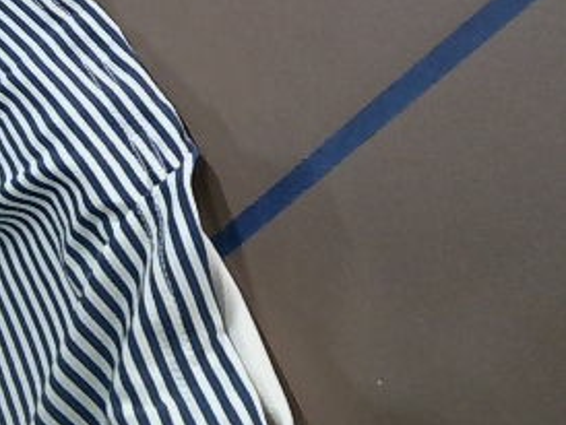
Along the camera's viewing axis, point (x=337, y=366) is 11.4 inches out.
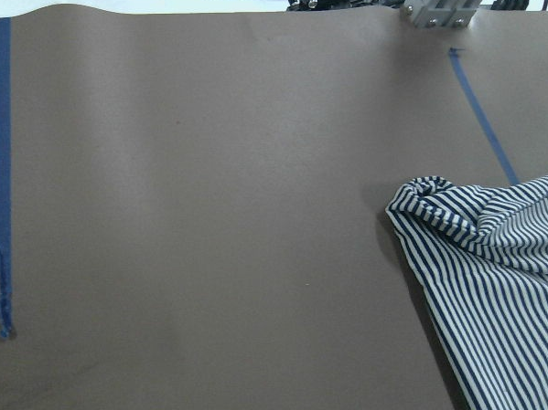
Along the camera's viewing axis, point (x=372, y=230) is 12.9 inches out.
